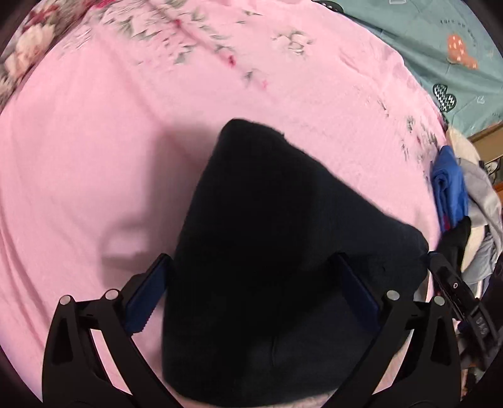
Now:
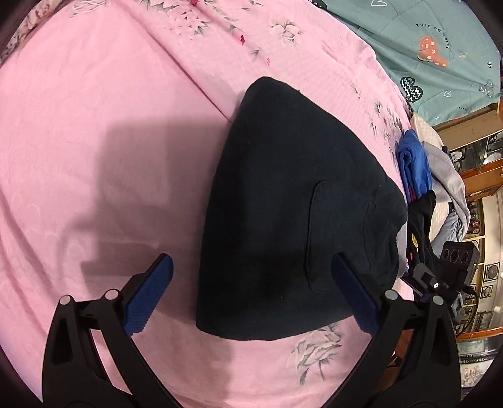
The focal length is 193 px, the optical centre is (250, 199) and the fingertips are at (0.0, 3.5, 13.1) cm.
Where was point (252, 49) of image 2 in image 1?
[243, 72]
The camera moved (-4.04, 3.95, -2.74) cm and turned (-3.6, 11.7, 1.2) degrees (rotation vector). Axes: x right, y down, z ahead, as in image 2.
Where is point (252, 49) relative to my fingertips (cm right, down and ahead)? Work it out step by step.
In image 1: (243, 72)
Lens distortion: large, but it mostly cancels out here
Corrected for the turn = (243, 72) rotated by (3.6, -11.7, -1.2) degrees = (198, 50)
Disparity in x = 198 - 252 = -54 px
Pixels from centre = 198 - 250 = -52 px
Depth = (focal length * move right - pixels from centre * move ahead) / disparity = (193 * (-4.04) - (-52) * (-2.74)) / (-54) = (-779.72 - 142.48) / (-54) = -922.2 / (-54) = 17.1 cm
Right of the camera ≈ 0.1 cm
Down from the camera ≈ -17.2 cm
Offset = (right, down, depth) - fingertips = (0.1, -17.2, 17.1) - (0.0, 3.5, 13.1) = (0.1, -20.7, 4.0) cm
If I closed now, would that point be between the fingertips? no
